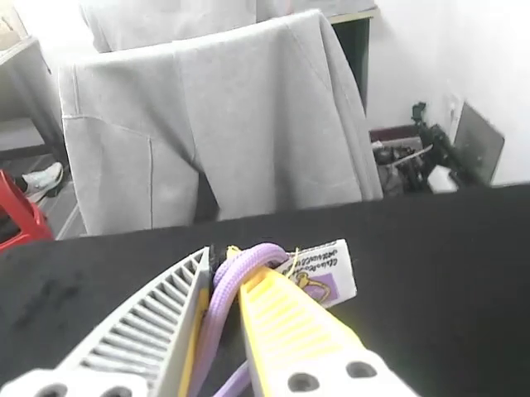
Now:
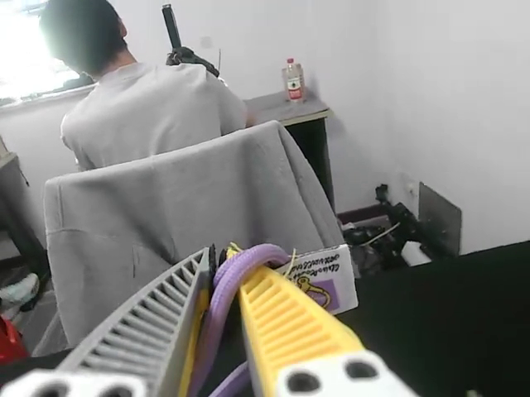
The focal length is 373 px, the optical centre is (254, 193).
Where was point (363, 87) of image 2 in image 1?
out of view
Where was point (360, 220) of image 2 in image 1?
[390, 139]
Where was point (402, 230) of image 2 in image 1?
[434, 154]
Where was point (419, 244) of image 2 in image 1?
[449, 170]
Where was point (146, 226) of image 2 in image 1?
[167, 121]
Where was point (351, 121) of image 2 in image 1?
[399, 27]
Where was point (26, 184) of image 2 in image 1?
[48, 72]
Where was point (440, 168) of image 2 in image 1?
[491, 89]
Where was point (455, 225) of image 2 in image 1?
[493, 153]
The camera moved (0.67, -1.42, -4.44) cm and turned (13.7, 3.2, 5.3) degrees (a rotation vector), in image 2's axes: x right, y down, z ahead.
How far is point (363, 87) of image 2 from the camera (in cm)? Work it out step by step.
Match in image 1: out of view, so can't triangulate
Depth by eye ≈ 187.9 cm
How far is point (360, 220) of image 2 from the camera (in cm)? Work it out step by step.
Match in image 1: (390, 139)
Lens distortion: small
With the camera's turn undone = (390, 139) rotated by (-13.7, -3.2, -5.3) degrees = (364, 218)
Shift in x = 364 - 360 = 4 px, too small to triangulate
Depth by eye ≈ 216.8 cm
